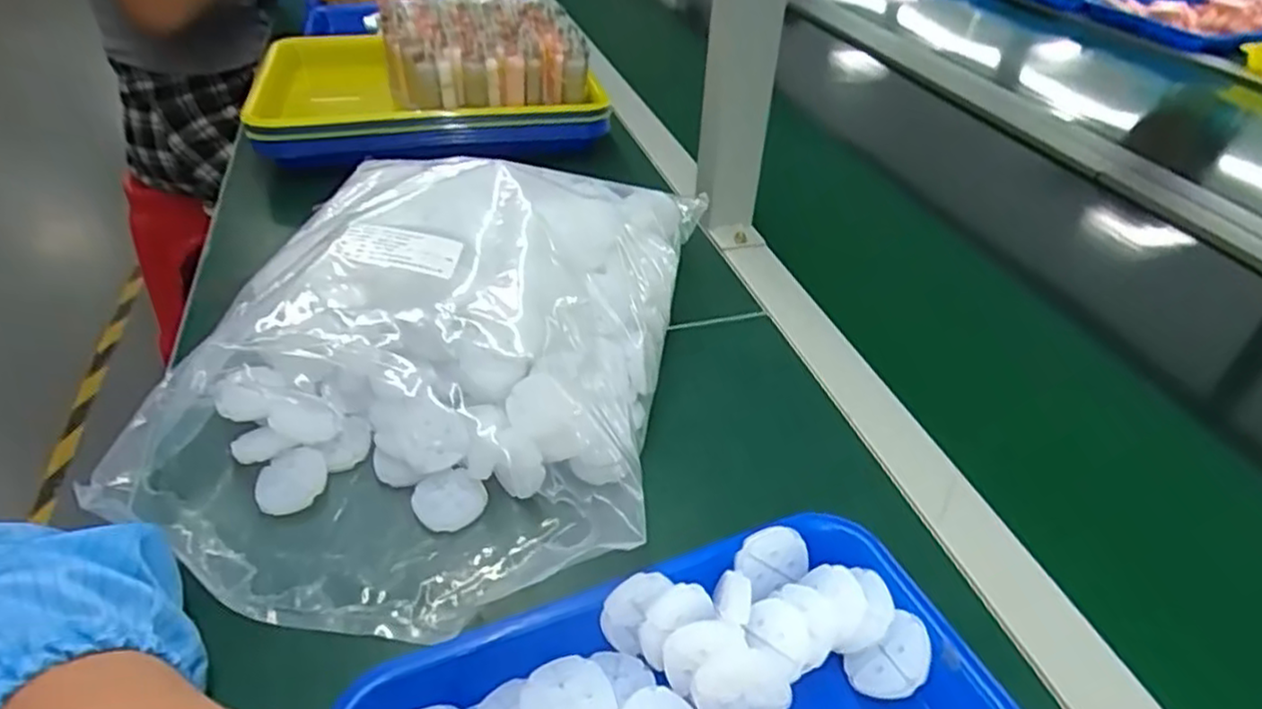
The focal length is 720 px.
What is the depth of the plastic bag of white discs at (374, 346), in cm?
42.1
